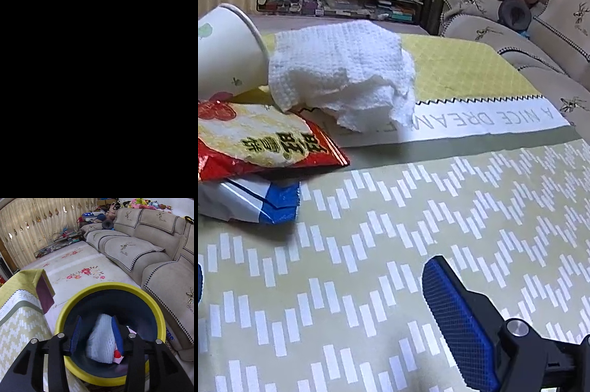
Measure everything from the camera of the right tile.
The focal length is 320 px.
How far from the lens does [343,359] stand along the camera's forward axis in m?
0.126

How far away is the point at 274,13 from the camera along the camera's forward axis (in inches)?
75.95

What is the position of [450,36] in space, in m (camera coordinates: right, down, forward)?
(0.406, -0.983, 1.819)

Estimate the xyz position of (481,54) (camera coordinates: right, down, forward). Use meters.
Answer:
(0.126, -0.180, 0.381)

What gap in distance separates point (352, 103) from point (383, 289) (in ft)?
0.394

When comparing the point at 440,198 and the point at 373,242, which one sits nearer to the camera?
the point at 373,242

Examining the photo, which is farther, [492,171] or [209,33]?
[492,171]

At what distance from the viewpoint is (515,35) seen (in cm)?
163.9

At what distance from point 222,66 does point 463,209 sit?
7.51 inches

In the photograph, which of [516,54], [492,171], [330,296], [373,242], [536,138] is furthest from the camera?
[516,54]

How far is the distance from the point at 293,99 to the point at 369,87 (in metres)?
0.053

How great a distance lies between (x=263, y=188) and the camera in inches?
6.24

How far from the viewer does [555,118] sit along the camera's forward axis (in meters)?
0.341

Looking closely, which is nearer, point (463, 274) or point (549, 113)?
point (463, 274)

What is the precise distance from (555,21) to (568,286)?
2.118m

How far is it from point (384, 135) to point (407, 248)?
0.321 ft

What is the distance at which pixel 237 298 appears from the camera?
0.420ft

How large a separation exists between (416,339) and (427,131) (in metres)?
0.167

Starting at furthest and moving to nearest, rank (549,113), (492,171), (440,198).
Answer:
(549,113) > (492,171) > (440,198)

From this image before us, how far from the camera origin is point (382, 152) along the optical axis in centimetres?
22.5

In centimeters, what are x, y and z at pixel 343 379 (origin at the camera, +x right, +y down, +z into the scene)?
(-1.7, 7.9, 12.0)

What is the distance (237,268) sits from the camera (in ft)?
0.453

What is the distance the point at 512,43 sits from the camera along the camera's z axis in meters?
1.501
